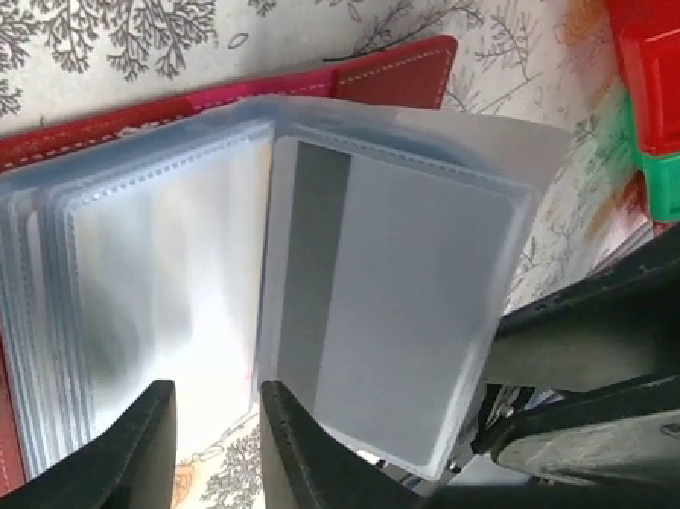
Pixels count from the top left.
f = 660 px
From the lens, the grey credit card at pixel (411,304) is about 154 mm away.
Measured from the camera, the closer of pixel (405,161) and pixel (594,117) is pixel (405,161).
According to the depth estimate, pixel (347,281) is 159 mm from the camera.
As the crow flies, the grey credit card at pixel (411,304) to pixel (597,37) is 207 mm.
